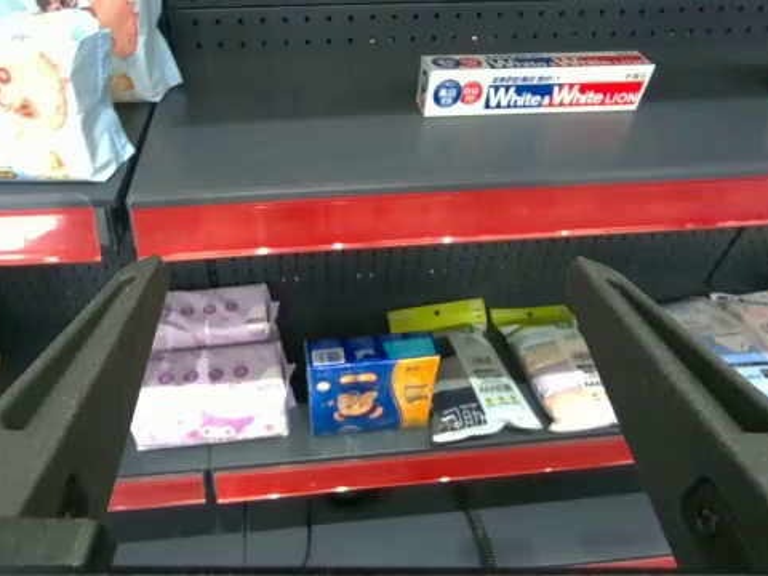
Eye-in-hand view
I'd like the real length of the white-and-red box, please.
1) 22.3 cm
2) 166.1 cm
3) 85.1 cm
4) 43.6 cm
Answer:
1
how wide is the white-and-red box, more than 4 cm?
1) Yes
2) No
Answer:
1
